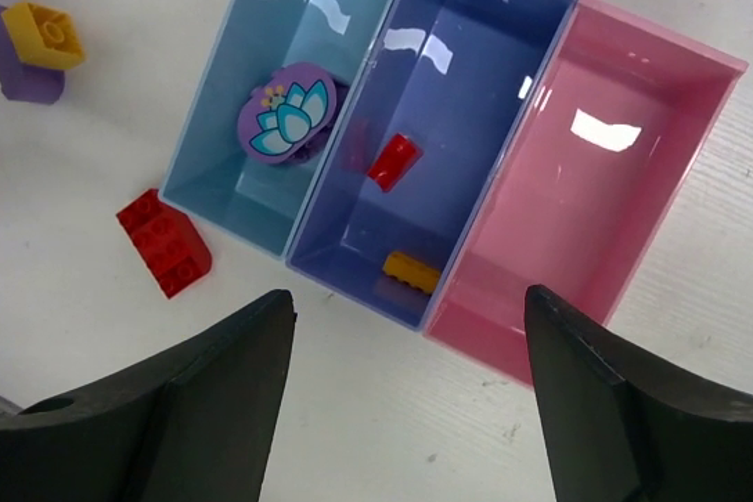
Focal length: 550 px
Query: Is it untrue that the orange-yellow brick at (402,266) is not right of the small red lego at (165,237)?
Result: Yes.
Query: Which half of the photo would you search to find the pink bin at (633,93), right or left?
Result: Right.
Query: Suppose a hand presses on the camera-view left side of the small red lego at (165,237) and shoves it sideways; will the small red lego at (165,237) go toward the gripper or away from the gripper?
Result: Toward the gripper.
